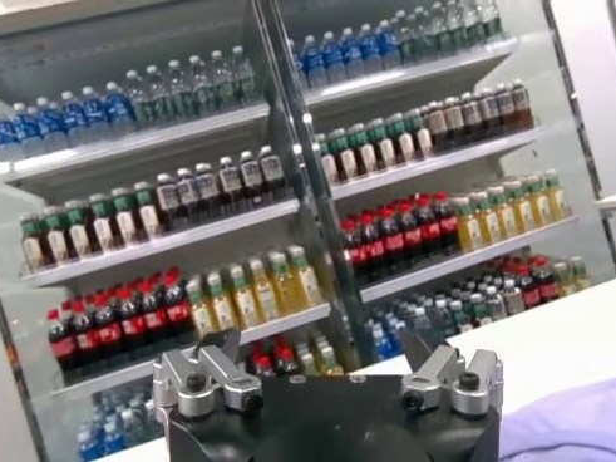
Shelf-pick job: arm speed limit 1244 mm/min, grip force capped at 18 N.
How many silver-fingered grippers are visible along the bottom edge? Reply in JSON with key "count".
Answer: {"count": 1}
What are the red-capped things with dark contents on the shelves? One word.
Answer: Bottles
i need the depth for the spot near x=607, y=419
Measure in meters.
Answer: About 0.33m.
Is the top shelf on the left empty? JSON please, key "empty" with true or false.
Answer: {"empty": false}
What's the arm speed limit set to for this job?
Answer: The arm speed limit is 1244 mm/min.
